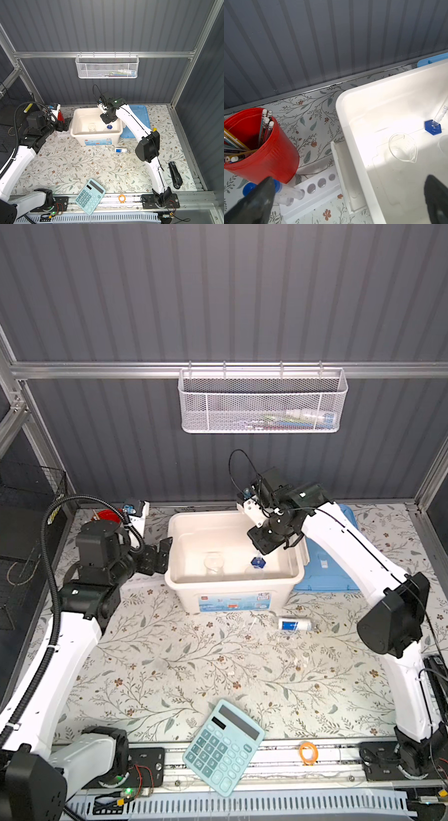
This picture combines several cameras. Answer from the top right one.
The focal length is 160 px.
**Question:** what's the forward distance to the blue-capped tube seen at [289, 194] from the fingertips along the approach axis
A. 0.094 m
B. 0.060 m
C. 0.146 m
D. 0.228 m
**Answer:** A.

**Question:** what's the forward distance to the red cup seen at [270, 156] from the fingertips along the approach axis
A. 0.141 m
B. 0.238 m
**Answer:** A.

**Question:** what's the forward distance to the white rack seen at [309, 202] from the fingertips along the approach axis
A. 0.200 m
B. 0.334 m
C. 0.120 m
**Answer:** C.

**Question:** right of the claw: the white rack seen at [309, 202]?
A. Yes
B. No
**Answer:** B.

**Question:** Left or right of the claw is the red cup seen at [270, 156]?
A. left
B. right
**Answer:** A.

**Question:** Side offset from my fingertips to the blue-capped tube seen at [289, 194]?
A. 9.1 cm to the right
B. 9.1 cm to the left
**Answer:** B.

